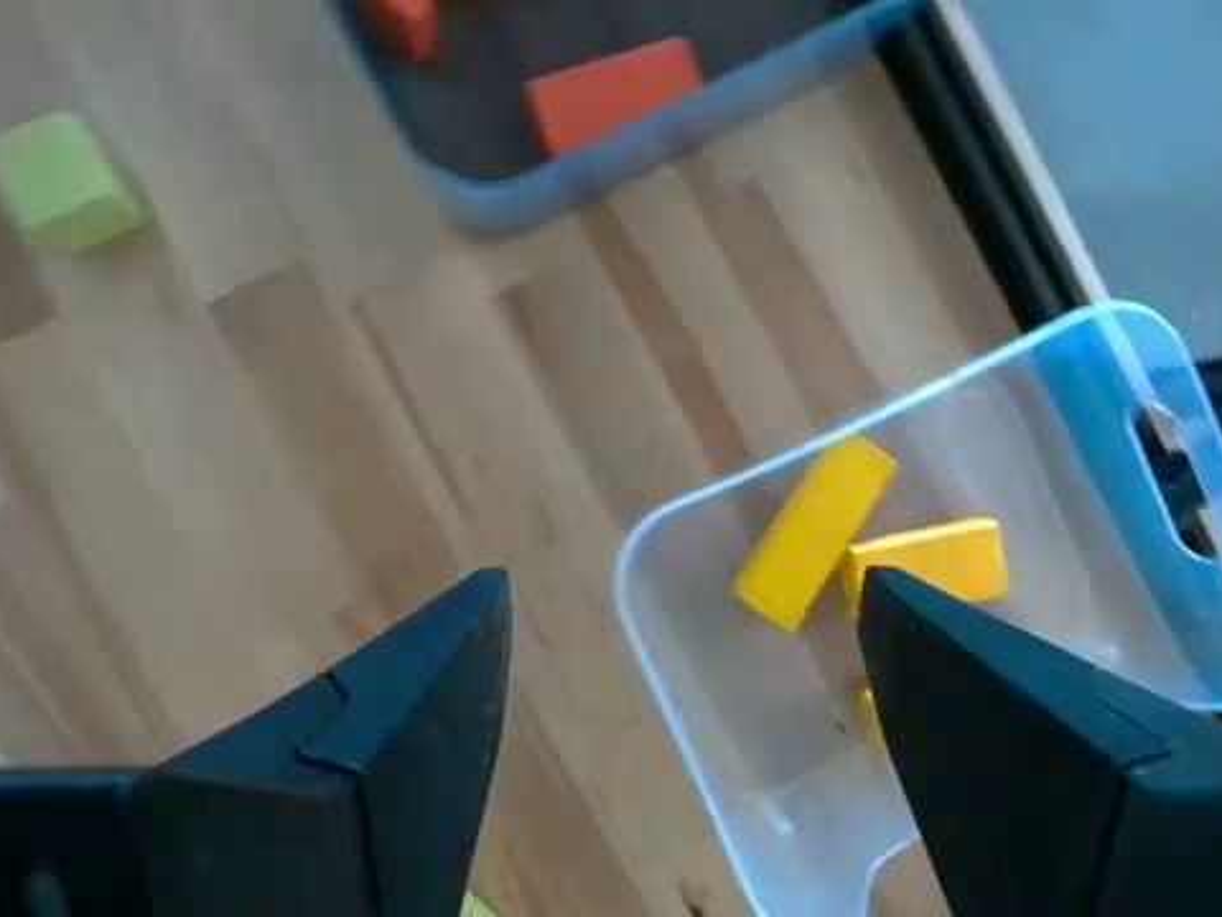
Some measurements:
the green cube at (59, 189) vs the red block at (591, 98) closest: The green cube
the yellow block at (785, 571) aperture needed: 0.028 metres
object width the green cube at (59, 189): 0.034 metres
